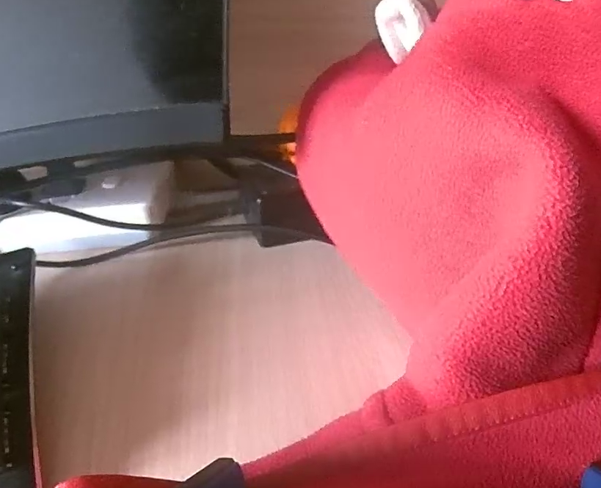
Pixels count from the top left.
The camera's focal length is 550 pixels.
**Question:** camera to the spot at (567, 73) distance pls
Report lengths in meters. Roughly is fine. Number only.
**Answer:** 0.17

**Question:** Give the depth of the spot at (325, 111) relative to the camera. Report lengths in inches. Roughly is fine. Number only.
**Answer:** 9

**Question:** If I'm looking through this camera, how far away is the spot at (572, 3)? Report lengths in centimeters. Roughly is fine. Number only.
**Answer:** 17

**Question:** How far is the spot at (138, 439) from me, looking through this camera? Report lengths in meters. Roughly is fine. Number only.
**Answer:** 0.19

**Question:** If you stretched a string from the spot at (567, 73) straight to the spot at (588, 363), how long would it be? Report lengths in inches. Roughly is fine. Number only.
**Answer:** 4

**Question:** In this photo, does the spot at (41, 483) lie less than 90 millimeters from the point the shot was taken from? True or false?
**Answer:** false

